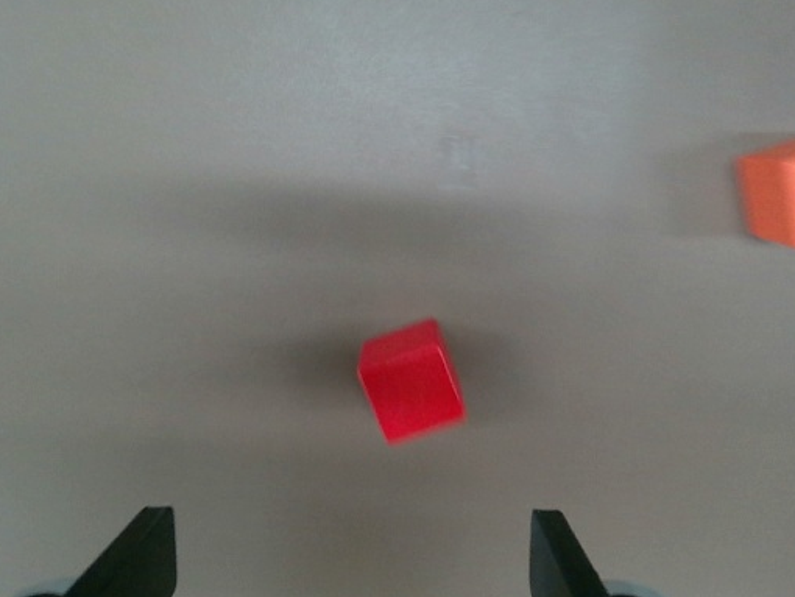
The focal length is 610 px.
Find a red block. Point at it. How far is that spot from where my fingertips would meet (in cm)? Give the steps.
Where the fingertips would meet: pixel (355, 523), depth ≈ 16.4 cm
Red block: pixel (407, 374), depth ≈ 33.0 cm
Forward = object depth − fingertip depth = 33.0 − 16.4 = 16.6 cm
Right of the fingertips ≈ 1.8 cm
Down from the fingertips ≈ -1.9 cm
Straight-line distance = √(forward² + right² + down²) = √(16.6² + 1.8² + (-1.9)²) = 16.8 cm
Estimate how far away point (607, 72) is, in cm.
33.0
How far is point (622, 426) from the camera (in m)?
0.390
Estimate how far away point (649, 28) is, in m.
0.324
